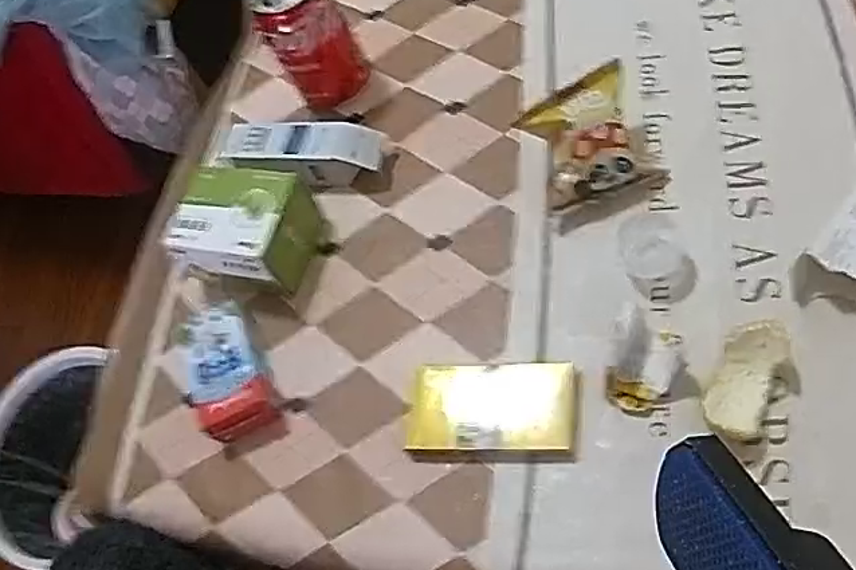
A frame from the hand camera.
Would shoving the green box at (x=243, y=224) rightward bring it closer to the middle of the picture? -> yes
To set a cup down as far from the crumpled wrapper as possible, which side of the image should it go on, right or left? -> left
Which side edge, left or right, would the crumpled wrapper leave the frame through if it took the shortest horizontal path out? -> right
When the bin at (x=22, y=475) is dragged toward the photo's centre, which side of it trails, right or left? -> left
